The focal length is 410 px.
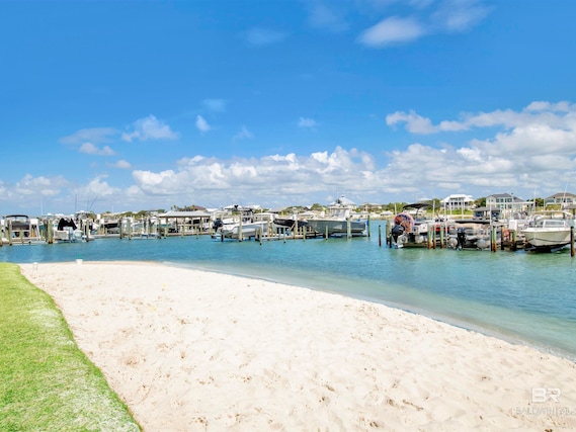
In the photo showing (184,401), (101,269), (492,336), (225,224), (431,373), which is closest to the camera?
(184,401)

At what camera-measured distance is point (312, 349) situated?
752 centimetres

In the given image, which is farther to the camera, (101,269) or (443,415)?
(101,269)

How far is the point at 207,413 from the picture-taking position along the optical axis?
504 cm

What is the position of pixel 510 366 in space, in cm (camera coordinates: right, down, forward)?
(393, 267, 733)

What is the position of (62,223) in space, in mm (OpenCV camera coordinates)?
(-31187, 995, 55227)

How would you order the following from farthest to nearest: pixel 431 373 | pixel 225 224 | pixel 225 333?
pixel 225 224 → pixel 225 333 → pixel 431 373

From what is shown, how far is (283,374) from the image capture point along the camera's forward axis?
20.7 feet

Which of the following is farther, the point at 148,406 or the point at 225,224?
the point at 225,224

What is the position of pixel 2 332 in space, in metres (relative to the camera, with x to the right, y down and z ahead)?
(-4.82, 1.97, 6.72)

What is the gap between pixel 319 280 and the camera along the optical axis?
20951mm

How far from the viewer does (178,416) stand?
494cm

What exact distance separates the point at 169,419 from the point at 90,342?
3312mm

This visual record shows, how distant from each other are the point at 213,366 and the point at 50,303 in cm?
551

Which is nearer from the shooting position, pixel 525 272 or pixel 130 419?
pixel 130 419

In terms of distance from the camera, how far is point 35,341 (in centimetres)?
643

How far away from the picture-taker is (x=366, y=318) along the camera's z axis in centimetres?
1024

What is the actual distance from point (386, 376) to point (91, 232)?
71.1m

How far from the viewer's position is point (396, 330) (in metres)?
9.13

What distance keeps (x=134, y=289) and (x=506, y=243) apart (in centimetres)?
3169

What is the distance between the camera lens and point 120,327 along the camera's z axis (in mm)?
8501

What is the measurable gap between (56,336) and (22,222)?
6277 cm

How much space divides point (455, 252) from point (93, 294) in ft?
98.6
